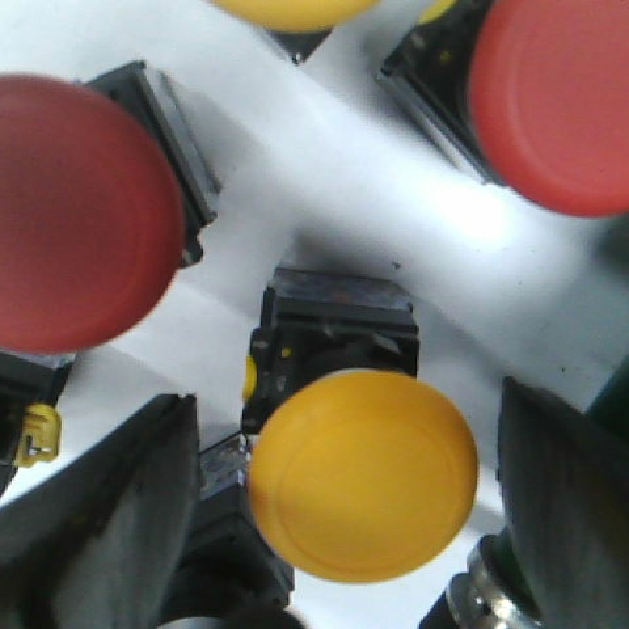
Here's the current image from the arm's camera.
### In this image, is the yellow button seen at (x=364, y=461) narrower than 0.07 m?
yes

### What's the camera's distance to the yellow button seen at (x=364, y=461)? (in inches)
about 4.1 in

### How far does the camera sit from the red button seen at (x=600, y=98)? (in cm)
about 9.1 cm

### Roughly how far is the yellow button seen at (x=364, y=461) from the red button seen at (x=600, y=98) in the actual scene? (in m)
about 0.064 m

